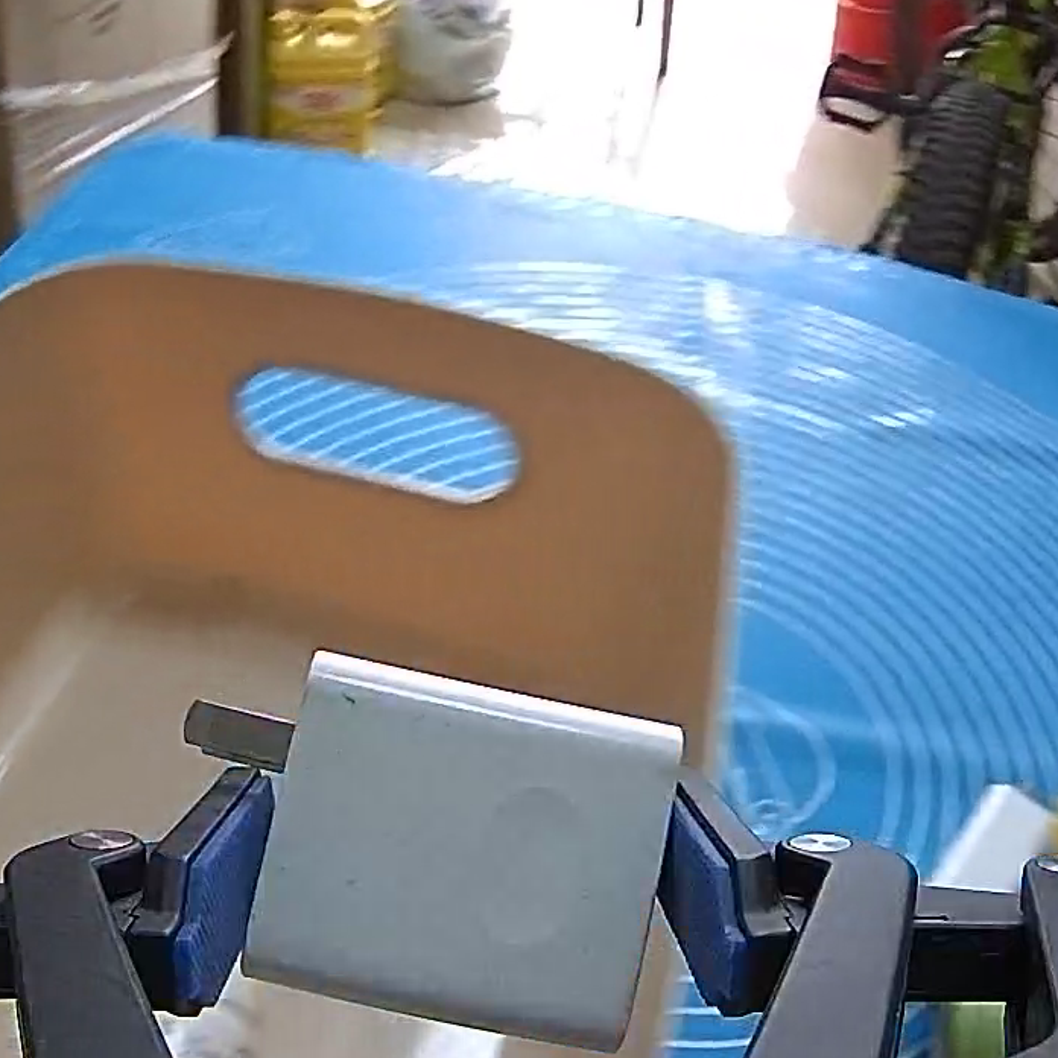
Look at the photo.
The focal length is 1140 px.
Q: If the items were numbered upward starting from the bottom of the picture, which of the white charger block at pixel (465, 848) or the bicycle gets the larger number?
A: The bicycle.
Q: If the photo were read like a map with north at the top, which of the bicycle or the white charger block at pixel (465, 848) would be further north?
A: The bicycle.
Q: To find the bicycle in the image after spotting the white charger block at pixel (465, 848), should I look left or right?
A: Right.
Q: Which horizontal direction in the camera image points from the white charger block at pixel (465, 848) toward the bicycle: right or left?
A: Right.
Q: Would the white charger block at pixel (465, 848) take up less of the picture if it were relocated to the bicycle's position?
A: Yes.
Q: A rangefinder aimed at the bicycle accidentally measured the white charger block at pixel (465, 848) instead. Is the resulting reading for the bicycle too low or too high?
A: Too low.
